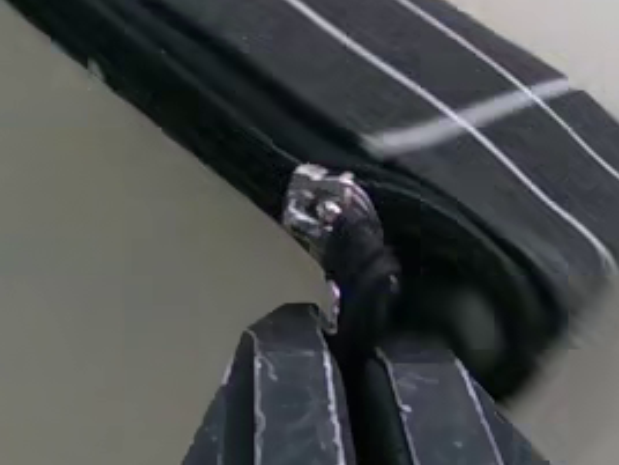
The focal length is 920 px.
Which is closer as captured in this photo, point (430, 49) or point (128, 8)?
point (128, 8)

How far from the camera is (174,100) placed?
109 millimetres

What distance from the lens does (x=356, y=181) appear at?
0.10 m

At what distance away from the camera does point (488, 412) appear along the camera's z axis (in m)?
0.07

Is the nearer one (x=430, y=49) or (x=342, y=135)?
(x=342, y=135)

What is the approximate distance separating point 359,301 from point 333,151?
2.0 centimetres

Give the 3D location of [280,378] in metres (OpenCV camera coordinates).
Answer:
(-0.002, 0.012, 0.075)

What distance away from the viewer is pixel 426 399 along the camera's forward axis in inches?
2.85

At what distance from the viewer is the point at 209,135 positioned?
10.7 cm

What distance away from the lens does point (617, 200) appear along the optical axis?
0.461 ft

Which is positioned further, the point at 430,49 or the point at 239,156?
the point at 430,49

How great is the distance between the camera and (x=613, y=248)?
0.12m

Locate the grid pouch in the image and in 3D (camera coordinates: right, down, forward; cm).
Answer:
(296, 77), at (-0.1, -1.8, 10.8)

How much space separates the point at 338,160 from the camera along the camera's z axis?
10.0cm

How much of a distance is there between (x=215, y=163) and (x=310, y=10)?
3.4 cm

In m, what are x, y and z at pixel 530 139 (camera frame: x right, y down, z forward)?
(0.032, -0.014, 0.135)

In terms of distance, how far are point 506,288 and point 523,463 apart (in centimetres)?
3.4
